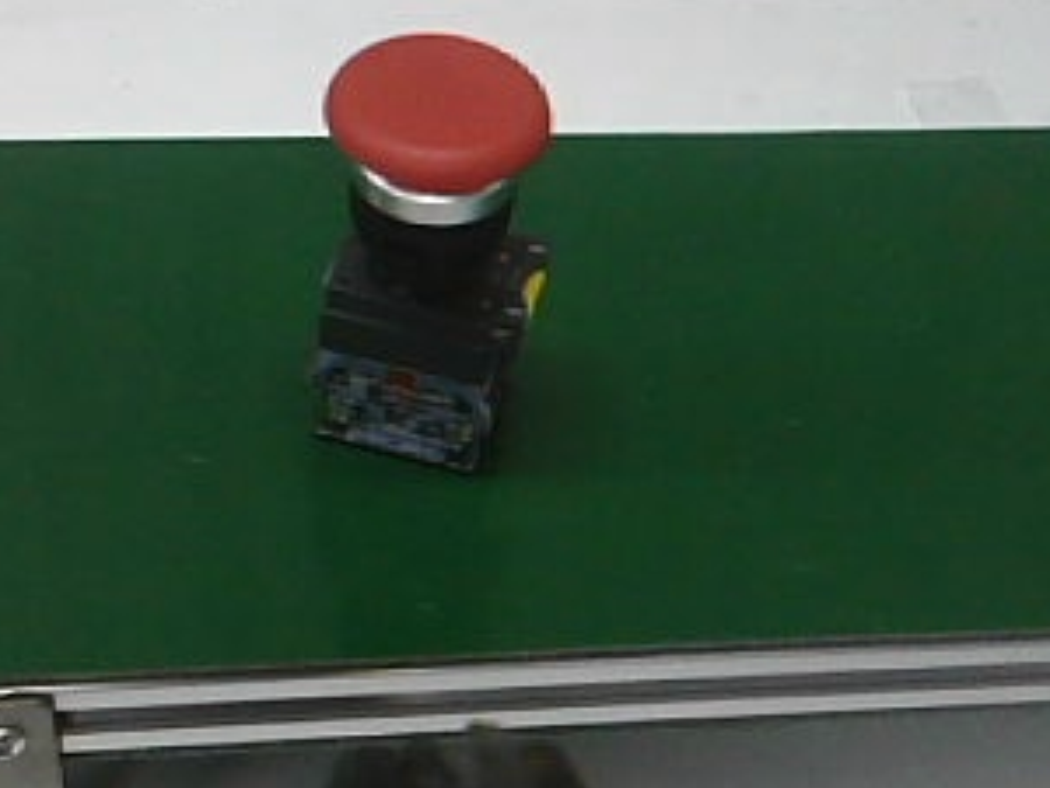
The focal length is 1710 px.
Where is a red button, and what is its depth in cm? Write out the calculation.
Location: (439, 113)
Edge pixels: (327, 115), (551, 115)
Span in the image = 551 - 327 = 224 px
True span: about 3.6 cm
Distance = focal length * true span / span in the image = 1710 * 3.6 / 224 = 27.5 cm
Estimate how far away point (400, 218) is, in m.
0.280
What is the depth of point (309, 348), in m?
0.348
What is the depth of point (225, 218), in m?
0.375
